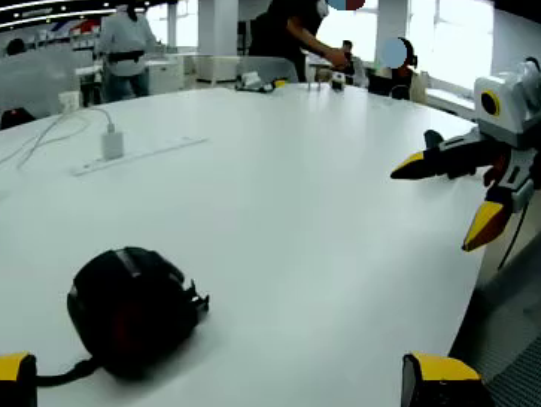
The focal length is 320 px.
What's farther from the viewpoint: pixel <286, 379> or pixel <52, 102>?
Pixel <52, 102>.
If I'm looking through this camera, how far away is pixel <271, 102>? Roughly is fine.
117 cm.
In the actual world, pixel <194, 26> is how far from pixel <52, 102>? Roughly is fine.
640 cm.
